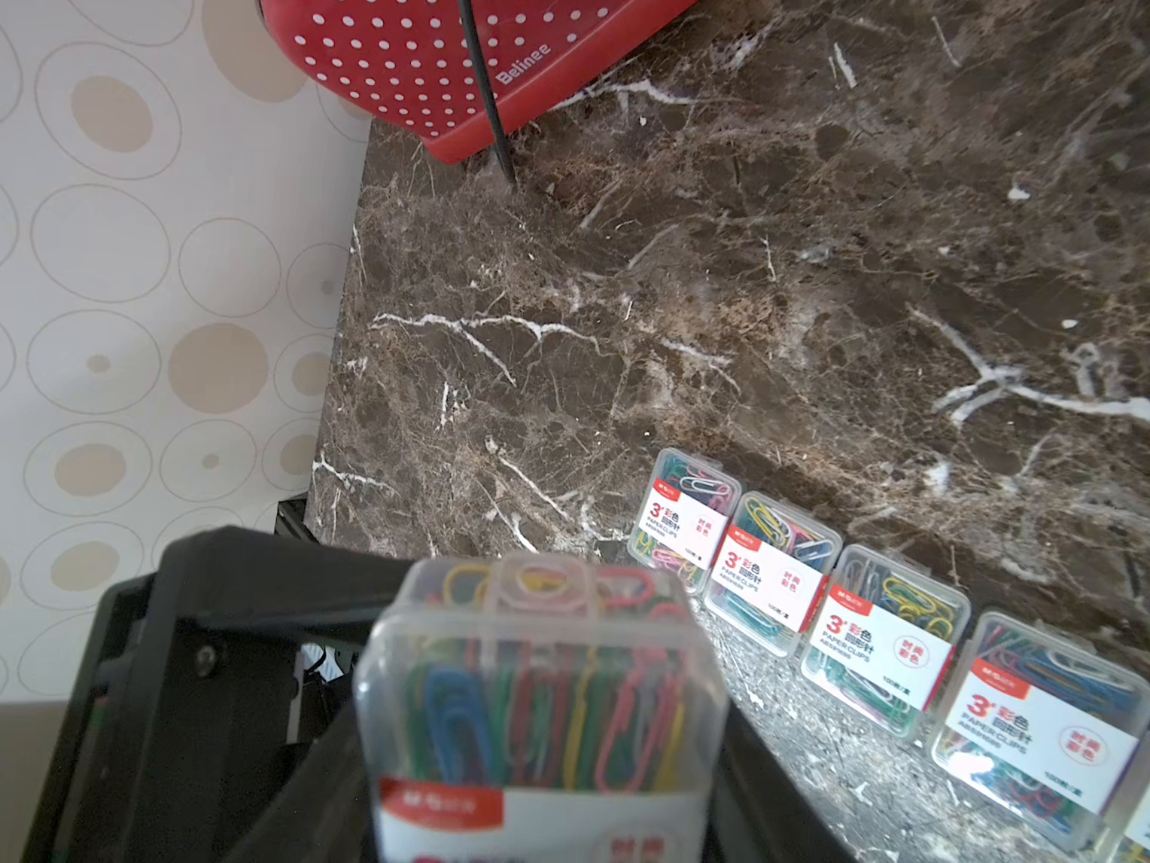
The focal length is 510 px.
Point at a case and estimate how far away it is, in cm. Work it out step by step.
Pixel: (780, 550)
Endpoints: (742, 632), (798, 508)
Size in pixels = sqrt((798 - 742)**2 + (632 - 508)**2) = 136 px
Actual size ~ 7.0 cm
Distance from the camera = focal length * actual size / size in pixels = 510 * 7.0 / 136 = 26.2 cm
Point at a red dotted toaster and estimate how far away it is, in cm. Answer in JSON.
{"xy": [363, 20], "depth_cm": 29.7}
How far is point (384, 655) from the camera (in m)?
0.067
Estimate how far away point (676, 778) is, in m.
0.067
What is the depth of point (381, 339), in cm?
54.7
